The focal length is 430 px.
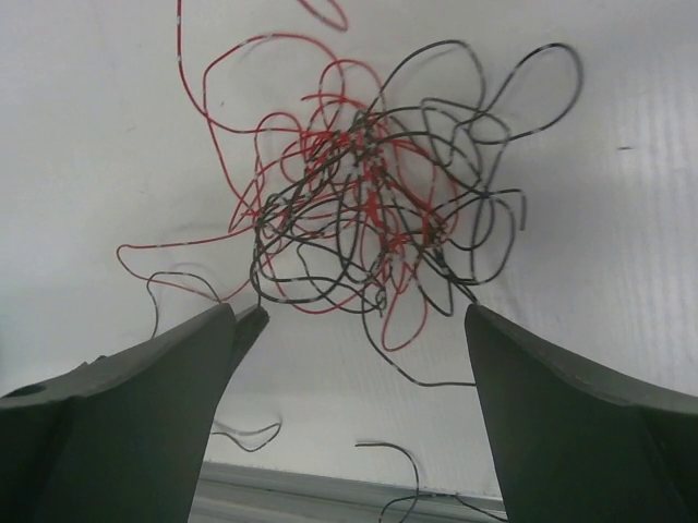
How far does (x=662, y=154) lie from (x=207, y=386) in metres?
0.205

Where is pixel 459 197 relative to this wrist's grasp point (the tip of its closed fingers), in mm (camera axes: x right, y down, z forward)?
(57, -50, 71)

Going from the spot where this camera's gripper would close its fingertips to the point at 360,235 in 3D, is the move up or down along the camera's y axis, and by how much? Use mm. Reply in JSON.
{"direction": "up", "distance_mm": 32}

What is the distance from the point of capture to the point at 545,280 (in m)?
0.216

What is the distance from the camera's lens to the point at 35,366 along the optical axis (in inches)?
17.41

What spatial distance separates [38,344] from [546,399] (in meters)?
0.500

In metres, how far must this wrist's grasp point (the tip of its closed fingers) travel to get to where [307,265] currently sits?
0.125

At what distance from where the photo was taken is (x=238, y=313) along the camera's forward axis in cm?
30.2

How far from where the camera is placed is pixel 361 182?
0.780 ft

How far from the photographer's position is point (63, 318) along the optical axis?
0.400m

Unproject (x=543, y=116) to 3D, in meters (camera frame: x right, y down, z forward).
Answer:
(0.090, -0.067, 0.200)

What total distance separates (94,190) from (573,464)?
1.220ft

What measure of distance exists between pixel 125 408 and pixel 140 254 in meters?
0.285

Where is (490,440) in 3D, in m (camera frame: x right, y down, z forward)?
(0.041, 0.054, 0.126)

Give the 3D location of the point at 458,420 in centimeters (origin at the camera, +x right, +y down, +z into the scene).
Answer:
(6.4, 9.6, 25.4)

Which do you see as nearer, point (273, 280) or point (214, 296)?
point (273, 280)

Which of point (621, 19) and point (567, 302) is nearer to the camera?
point (621, 19)

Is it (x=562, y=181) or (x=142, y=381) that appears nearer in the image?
(x=142, y=381)

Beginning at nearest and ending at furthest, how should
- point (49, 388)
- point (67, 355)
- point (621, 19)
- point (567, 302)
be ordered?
point (49, 388) < point (621, 19) < point (567, 302) < point (67, 355)

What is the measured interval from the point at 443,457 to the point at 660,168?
0.196m

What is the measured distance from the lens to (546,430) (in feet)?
0.292

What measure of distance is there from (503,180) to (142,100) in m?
0.249

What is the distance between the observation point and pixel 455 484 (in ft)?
0.866

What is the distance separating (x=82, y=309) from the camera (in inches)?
15.11

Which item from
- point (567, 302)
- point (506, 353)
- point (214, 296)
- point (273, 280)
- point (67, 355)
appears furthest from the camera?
point (67, 355)

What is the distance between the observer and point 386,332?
0.259 metres

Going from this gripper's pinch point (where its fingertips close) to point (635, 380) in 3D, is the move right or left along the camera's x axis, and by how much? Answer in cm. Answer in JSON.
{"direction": "right", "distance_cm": 5.7}
